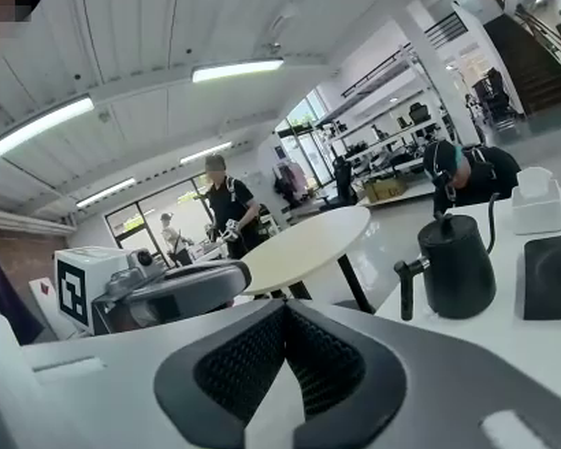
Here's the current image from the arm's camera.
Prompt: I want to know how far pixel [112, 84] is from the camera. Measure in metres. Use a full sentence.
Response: The camera is separated from pixel [112, 84] by 1.45 metres.

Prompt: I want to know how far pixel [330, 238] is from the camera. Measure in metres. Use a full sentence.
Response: The camera is separated from pixel [330, 238] by 1.05 metres.

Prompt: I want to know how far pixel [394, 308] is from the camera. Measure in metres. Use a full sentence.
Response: The camera is separated from pixel [394, 308] by 0.40 metres.

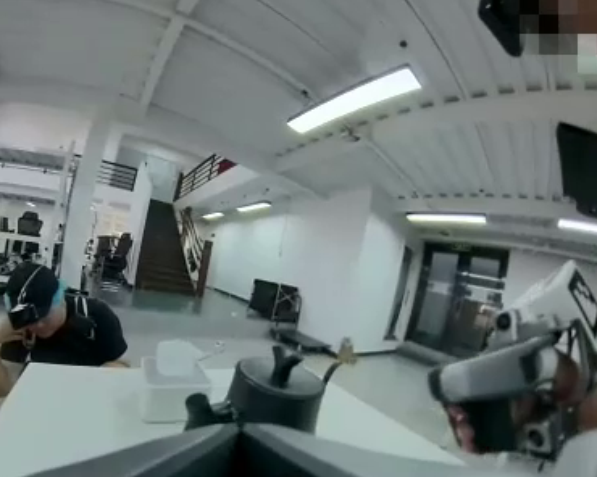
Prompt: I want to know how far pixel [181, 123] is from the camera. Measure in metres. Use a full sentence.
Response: The camera is separated from pixel [181, 123] by 2.87 metres.

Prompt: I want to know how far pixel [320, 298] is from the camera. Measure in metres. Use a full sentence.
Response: The camera is separated from pixel [320, 298] by 4.14 metres.

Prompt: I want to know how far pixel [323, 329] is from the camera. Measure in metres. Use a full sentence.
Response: The camera is separated from pixel [323, 329] by 3.93 metres.

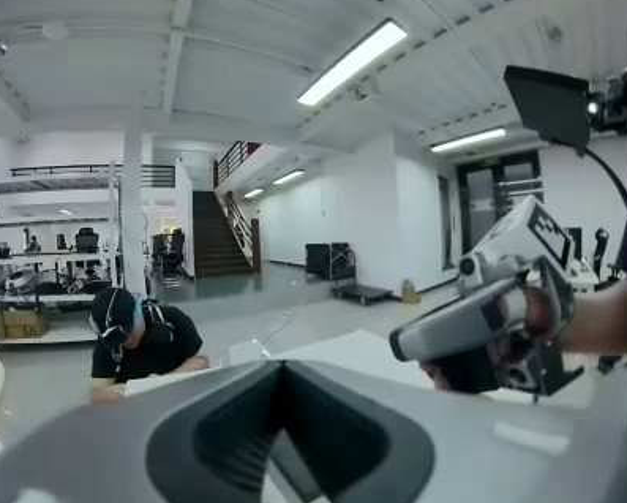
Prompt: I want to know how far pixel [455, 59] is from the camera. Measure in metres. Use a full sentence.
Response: The camera is separated from pixel [455, 59] by 1.90 metres.

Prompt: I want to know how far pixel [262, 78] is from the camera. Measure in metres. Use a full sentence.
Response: The camera is separated from pixel [262, 78] by 2.19 metres.

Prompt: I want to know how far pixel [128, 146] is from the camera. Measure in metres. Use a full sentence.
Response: The camera is separated from pixel [128, 146] by 2.23 metres.

